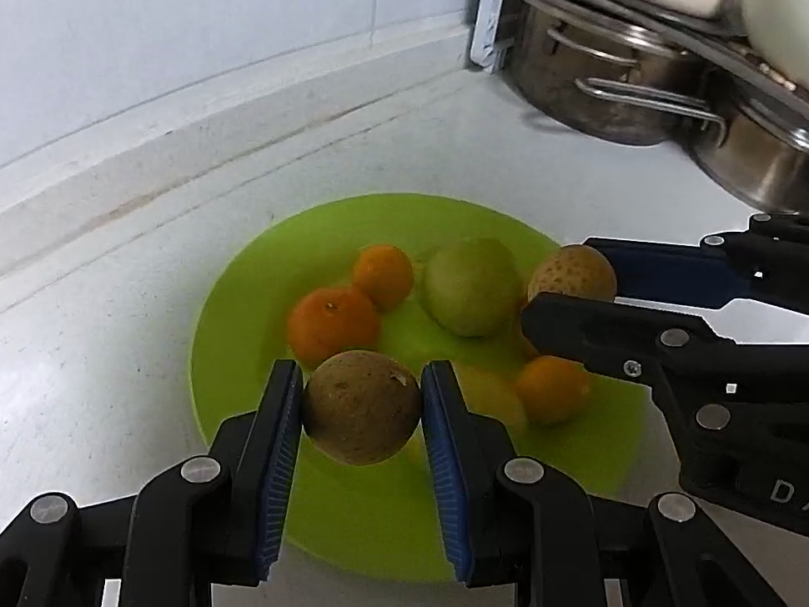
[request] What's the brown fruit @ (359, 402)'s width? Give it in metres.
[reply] Around 0.026 metres.
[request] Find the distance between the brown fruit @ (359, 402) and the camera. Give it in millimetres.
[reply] Around 107 millimetres.
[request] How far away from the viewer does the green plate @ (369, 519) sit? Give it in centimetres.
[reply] Around 18.0 centimetres.
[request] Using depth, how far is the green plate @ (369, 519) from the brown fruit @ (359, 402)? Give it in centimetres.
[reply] Around 10.4 centimetres.
